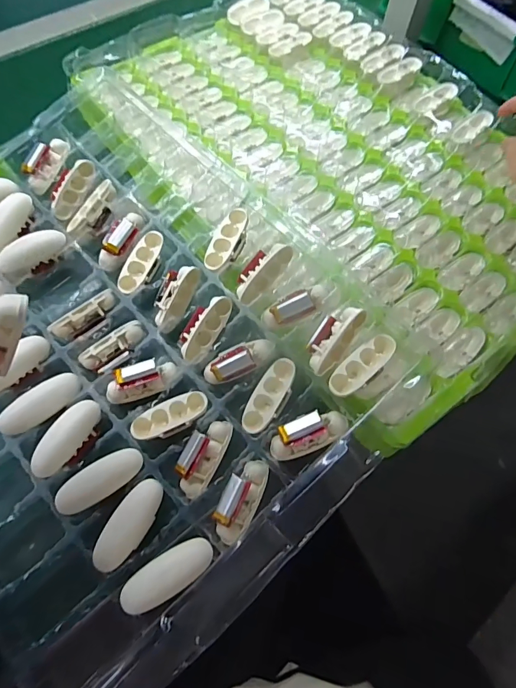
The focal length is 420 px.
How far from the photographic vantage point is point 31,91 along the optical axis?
2.014 ft

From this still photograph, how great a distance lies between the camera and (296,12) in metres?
0.59

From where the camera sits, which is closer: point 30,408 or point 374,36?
point 30,408

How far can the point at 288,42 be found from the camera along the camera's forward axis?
551 millimetres

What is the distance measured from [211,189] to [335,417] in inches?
10.08

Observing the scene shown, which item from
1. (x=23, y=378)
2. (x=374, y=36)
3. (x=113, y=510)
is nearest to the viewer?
(x=113, y=510)

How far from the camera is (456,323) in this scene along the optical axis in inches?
16.33

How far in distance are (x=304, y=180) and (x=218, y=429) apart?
0.30 meters

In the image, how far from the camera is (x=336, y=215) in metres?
0.46

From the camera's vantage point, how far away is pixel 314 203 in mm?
462

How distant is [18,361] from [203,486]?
0.623 ft

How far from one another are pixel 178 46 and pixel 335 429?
1.805ft

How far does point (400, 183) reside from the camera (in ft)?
1.58

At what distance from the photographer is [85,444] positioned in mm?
338

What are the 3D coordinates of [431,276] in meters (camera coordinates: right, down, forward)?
(0.177, -0.069, 0.422)

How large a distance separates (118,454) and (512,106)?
0.49 metres

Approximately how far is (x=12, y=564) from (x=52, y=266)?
26.3 centimetres

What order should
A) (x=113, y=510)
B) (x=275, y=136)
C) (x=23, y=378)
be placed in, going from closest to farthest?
1. (x=113, y=510)
2. (x=23, y=378)
3. (x=275, y=136)

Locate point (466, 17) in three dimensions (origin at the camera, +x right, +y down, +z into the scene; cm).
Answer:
(28.2, -44.2, 56.2)

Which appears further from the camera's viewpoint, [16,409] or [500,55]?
[500,55]

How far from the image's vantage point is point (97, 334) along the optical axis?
380mm

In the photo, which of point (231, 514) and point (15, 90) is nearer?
point (231, 514)

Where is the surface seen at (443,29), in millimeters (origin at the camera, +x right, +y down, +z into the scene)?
(264, -448, 592)
